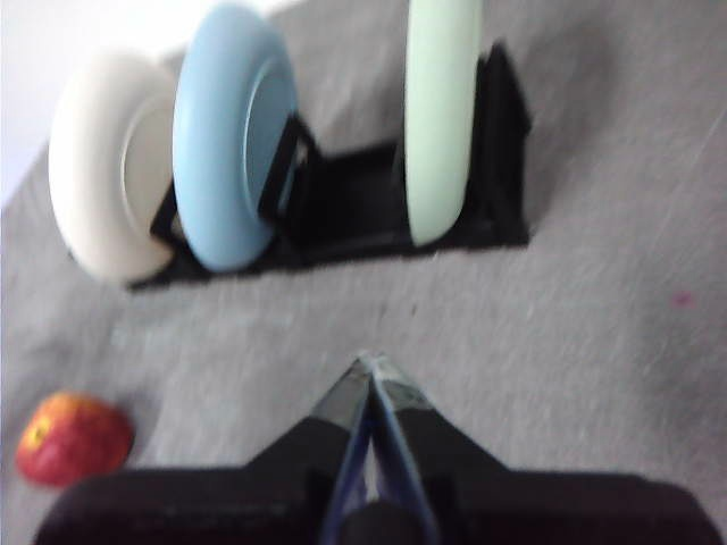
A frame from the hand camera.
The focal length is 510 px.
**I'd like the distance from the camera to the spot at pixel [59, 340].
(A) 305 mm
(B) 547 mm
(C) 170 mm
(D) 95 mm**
B

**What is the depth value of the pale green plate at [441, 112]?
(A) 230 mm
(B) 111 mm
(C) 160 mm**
A

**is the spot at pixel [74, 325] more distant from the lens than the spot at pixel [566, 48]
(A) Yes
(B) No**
A

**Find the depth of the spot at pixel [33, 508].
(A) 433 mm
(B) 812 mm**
A

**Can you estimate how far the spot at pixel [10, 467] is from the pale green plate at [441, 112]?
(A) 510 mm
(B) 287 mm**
A

